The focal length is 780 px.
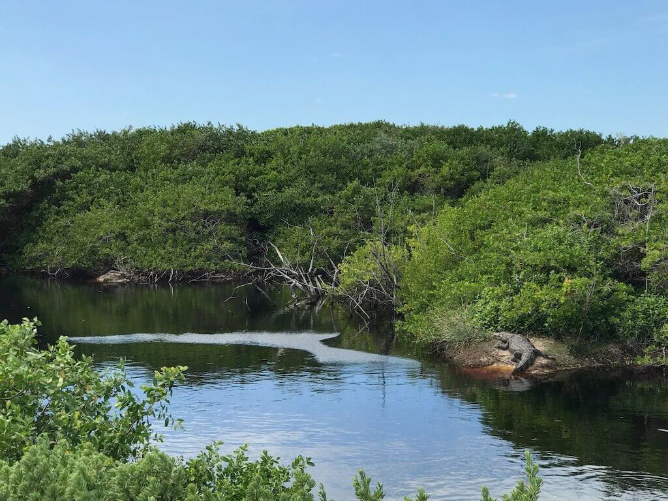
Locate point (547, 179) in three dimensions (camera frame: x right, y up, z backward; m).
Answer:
(9.17, 3.07, -33.38)

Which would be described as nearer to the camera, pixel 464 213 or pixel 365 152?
pixel 464 213

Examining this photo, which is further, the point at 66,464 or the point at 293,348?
the point at 293,348

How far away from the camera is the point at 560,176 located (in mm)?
33250

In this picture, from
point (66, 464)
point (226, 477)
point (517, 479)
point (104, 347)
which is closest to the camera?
point (66, 464)

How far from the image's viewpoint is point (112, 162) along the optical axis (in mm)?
64875

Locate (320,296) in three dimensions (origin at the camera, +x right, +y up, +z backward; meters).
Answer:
(-0.70, -2.41, -40.69)

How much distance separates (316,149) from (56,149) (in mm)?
21405

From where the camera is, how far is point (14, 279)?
56.8 metres

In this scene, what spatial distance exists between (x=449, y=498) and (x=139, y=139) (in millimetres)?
59759

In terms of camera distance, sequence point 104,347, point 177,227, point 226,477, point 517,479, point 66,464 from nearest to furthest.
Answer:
1. point 66,464
2. point 226,477
3. point 517,479
4. point 104,347
5. point 177,227

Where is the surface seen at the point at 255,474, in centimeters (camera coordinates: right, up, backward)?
(-89, -253, -878)

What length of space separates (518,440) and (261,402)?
22.2 ft

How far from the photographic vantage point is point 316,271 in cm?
5072

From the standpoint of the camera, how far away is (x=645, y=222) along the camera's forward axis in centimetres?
2644

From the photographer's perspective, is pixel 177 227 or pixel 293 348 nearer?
pixel 293 348

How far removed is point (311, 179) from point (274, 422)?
40.2m

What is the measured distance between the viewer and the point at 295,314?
123ft

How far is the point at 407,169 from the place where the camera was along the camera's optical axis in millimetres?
57875

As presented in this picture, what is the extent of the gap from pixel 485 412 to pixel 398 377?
4.28 meters

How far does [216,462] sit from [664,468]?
9.93 m

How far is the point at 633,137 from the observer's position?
46.1m

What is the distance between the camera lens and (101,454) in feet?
27.7
